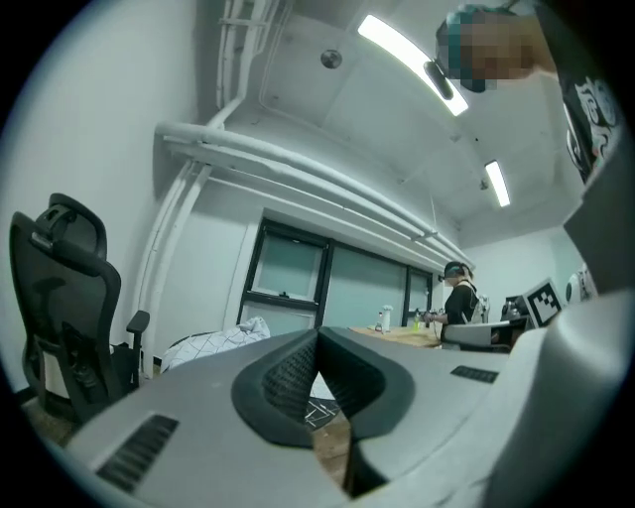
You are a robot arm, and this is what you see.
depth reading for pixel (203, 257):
1.12 metres
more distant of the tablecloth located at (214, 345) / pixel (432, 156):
pixel (432, 156)
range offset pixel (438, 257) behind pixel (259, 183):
1.07 metres
